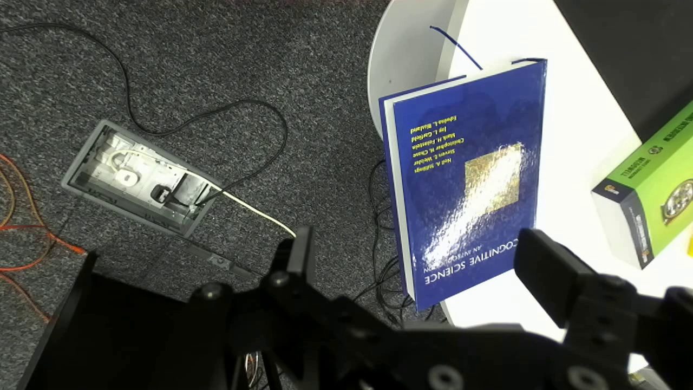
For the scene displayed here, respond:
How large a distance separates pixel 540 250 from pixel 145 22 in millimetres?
970

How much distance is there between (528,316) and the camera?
618 mm

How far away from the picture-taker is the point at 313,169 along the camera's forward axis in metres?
1.112

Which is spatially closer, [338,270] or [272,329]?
[272,329]

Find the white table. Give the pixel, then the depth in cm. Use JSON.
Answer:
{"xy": [574, 125], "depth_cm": 50.3}

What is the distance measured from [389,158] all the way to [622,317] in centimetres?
30.0

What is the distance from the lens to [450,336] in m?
0.095

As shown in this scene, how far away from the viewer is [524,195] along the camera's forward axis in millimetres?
458

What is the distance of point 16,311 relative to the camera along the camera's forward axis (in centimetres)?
98.7

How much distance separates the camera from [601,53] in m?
0.471

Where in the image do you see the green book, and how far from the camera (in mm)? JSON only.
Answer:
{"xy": [655, 210], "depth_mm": 564}

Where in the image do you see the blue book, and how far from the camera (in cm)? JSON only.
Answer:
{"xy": [477, 125], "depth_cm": 39.0}

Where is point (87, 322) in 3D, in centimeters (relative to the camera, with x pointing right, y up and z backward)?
(-54.9, -26.8, -83.8)

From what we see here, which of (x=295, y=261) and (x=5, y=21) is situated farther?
(x=5, y=21)

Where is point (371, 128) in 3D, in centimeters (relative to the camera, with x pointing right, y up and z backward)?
(7.0, 19.5, -113.0)

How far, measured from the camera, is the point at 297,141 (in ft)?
3.517

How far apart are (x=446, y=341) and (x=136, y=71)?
39.27 inches

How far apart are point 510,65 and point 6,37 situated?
3.182 ft

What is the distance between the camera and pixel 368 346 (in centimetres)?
8.2

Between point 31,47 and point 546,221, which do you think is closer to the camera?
point 546,221

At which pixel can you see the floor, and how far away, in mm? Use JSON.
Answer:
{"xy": [325, 53], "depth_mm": 1019}
